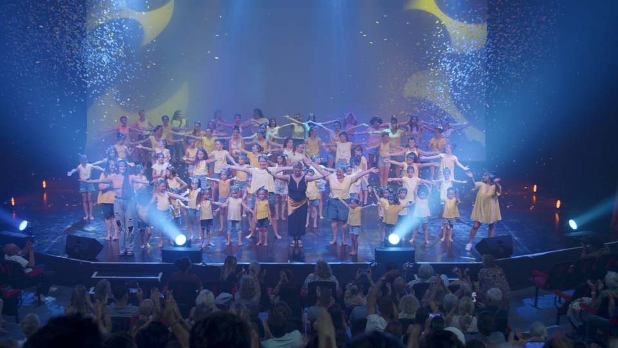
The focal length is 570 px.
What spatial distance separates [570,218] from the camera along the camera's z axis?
42.4 feet

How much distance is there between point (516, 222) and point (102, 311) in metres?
9.76

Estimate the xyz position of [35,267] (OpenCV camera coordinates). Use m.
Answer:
(-4.43, 1.52, 9.27)

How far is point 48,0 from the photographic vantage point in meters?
14.9

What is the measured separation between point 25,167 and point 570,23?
13.9 m

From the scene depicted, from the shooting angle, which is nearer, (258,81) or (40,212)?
(40,212)

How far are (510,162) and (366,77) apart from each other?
4.99 meters

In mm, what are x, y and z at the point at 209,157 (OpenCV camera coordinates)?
(-2203, -364, 12680)

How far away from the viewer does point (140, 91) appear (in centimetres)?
1761

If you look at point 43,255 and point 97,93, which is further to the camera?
point 97,93

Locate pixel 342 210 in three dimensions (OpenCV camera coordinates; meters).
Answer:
(0.62, 0.68, 10.63)

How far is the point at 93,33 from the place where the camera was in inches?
674

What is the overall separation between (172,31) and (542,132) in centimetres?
1113

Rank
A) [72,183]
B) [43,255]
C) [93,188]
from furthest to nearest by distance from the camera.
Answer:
[72,183], [93,188], [43,255]

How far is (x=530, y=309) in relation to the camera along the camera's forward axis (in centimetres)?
944

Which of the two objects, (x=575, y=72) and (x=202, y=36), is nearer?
(x=575, y=72)

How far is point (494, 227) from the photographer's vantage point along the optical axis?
41.2 ft

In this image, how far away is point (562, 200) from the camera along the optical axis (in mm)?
14312

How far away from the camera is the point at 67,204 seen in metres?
14.2

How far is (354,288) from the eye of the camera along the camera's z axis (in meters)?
7.30

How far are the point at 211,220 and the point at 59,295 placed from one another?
9.33 feet

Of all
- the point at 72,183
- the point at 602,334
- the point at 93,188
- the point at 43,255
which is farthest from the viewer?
the point at 72,183

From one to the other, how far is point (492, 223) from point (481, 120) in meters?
7.60
